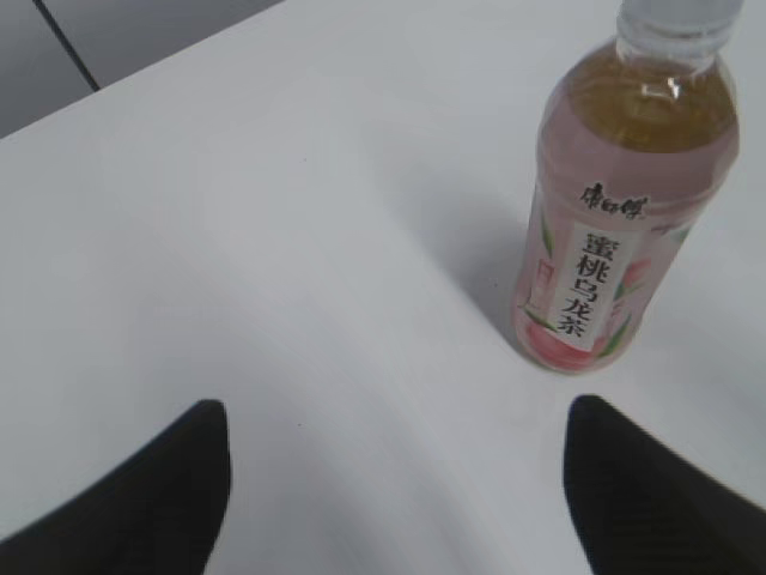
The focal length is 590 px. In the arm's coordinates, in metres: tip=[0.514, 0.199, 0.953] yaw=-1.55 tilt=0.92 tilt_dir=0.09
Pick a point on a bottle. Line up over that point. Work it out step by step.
Bottle: pixel (622, 229)
Going straight down, the gripper lands at: (422, 547)
Error right in the picture ≈ 0.074 m
Error up in the picture ≈ 0.083 m
Picture right, in the arm's axes = (cos(yaw), sin(yaw)) = (cos(-1.55), sin(-1.55)) = (0.021, -1.000)
Picture up, in the arm's axes = (-sin(yaw), cos(yaw)) = (1.000, 0.021)
Move = error right × picture right + error up × picture up = 0.074 × (0.021, -1.000) + 0.083 × (1.000, 0.021) = (0.085, -0.072) m
Target = tip + move = (0.514, 0.199) + (0.085, -0.072) = (0.599, 0.127) m
Distance to move = √(0.085² + (-0.072)²) = 0.111 m
Lined up before the move (within 0.02 m)? 0.111 ≥ 0.02, so no
